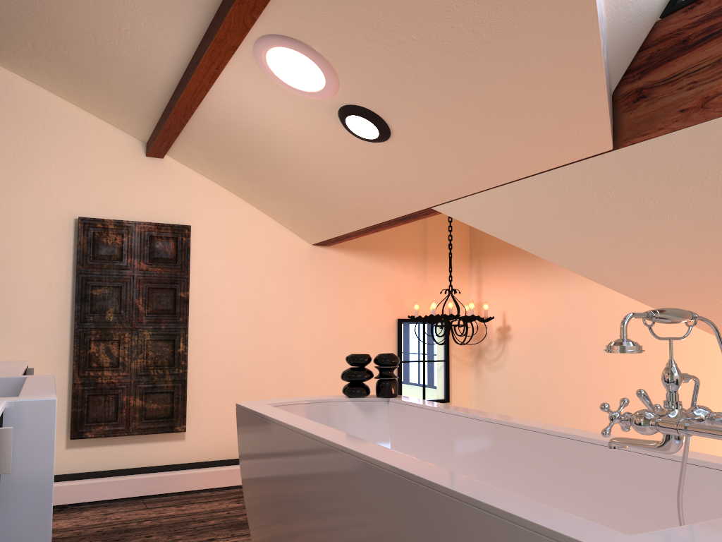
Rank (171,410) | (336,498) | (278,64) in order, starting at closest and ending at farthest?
1. (336,498)
2. (278,64)
3. (171,410)

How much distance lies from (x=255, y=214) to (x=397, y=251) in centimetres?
110

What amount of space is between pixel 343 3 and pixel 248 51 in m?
0.61

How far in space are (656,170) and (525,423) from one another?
918mm

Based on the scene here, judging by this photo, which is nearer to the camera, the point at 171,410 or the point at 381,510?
the point at 381,510

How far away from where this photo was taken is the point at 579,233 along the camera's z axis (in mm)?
2371

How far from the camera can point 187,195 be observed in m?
3.98

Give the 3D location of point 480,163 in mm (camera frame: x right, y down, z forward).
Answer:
(471, -522, 2461)

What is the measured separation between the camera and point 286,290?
4.24m

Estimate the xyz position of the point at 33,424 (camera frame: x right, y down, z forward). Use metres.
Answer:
(-0.55, 0.22, 1.06)

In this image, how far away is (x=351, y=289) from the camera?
4.46 metres

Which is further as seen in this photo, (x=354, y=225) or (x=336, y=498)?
(x=354, y=225)

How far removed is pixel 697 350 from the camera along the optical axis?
3.18 m

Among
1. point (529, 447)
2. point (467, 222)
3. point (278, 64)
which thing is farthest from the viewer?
point (467, 222)

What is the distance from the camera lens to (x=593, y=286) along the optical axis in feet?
12.5

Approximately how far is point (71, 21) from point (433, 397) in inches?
131

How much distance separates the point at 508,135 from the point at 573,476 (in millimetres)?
1171

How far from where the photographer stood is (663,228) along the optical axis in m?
2.07

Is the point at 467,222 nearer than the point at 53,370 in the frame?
Yes

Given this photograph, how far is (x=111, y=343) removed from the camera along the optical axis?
3.67 meters

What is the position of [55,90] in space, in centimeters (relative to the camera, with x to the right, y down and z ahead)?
(-178, -119, 364)

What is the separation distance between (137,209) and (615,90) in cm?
285

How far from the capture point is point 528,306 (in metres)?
4.32
